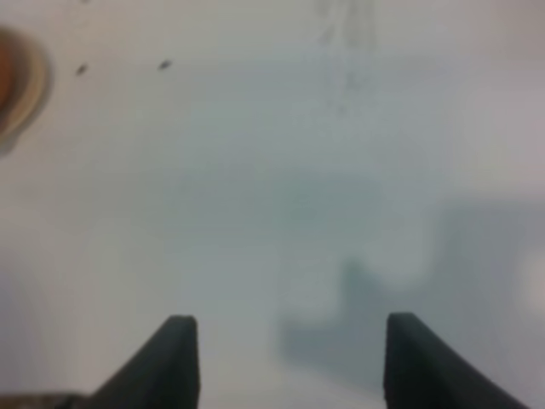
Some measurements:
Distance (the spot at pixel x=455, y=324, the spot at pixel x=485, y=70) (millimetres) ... 190
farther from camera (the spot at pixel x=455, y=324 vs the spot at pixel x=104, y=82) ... spot at pixel x=104, y=82
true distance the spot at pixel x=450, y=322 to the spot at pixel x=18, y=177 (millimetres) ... 310
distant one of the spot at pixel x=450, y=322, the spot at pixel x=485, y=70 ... spot at pixel x=485, y=70
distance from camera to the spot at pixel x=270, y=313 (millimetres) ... 334
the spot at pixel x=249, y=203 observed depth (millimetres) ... 360
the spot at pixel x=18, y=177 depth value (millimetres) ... 374
